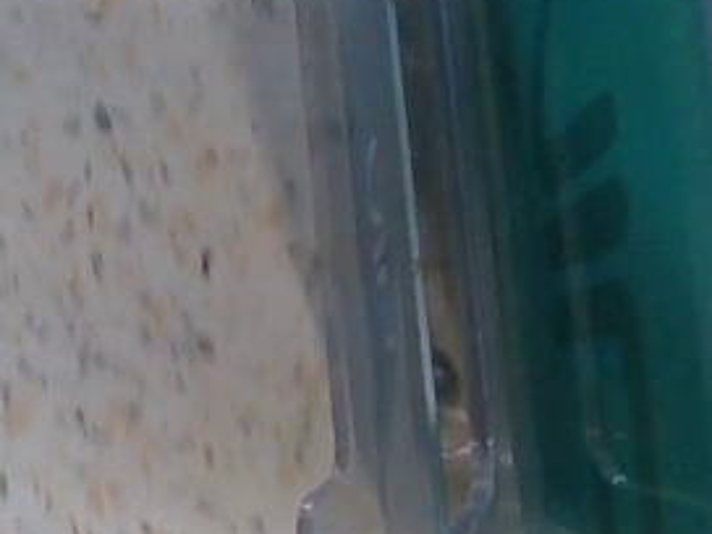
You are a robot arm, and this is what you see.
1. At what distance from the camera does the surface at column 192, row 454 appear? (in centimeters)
Approximately 14.5 cm.
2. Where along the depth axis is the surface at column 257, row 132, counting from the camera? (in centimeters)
It's roughly 14.4 cm from the lens.
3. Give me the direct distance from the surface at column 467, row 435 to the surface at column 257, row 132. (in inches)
Around 2.0 in.
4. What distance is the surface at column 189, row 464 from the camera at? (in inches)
It's 5.7 in away.
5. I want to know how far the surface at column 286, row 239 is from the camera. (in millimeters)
About 141 mm.
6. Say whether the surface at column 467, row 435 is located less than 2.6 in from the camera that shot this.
No.
